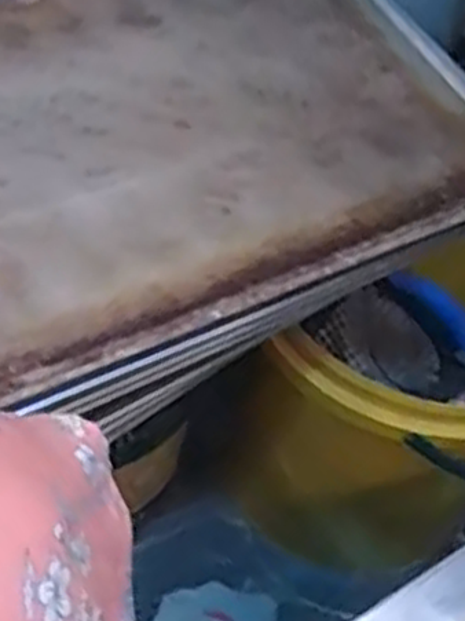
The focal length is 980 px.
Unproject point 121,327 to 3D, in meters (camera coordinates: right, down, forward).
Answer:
(-0.063, 0.009, 0.551)

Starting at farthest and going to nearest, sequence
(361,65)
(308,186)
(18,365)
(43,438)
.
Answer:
(361,65), (308,186), (18,365), (43,438)

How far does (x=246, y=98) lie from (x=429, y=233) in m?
0.162

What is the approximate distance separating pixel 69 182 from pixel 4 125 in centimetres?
5.9

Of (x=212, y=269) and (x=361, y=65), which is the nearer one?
(x=212, y=269)

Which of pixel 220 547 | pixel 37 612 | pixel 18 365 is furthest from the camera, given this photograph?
pixel 220 547

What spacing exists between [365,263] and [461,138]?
127 mm

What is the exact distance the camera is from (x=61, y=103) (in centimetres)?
64.8

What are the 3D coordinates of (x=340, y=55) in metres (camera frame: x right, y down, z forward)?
(0.075, -0.177, 0.718)

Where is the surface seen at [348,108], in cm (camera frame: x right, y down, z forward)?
(7.9, -13.8, 69.9)

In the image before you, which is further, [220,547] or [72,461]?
[220,547]

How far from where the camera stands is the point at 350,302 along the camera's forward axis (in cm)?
82.6

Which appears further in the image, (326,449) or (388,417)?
(326,449)

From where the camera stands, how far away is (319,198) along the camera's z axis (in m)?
0.640

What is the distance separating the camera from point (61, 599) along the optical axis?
44.5cm

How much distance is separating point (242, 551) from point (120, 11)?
540mm

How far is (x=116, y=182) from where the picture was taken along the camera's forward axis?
24.65 inches

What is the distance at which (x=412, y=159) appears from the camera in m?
0.666

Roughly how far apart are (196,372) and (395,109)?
222 millimetres

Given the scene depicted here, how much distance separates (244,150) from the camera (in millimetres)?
662

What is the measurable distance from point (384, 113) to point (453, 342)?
28.0 centimetres

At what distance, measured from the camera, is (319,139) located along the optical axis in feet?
2.228

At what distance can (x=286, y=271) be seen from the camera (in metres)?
0.588
